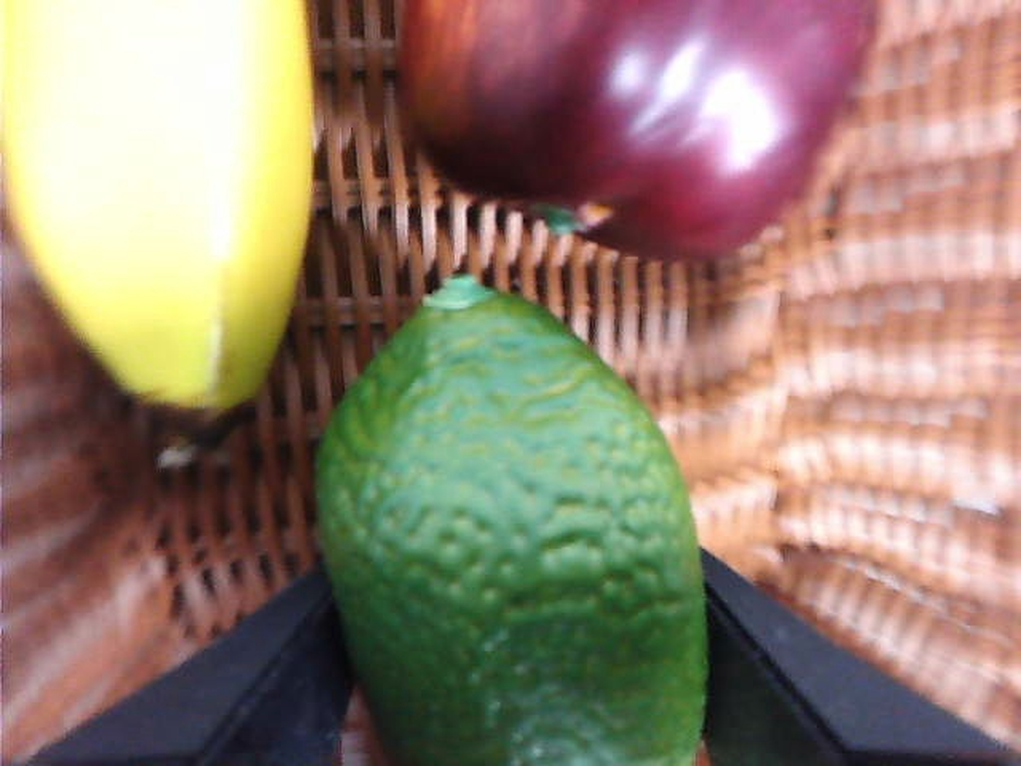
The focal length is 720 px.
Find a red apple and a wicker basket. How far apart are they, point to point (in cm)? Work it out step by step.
Red apple: at (661, 123), depth ≈ 9.2 cm
Wicker basket: at (827, 374), depth ≈ 15.2 cm
Difference in the image plane ≈ 5.5 cm
Depth difference = 15.2 − 9.2 = 6.0 cm
Total distance = √(difference in the image plane² + depth difference²) = √(5.5² + 6.0²) = 8.1 cm
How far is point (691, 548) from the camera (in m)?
0.089
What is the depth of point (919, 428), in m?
0.137
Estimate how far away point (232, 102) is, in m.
0.094
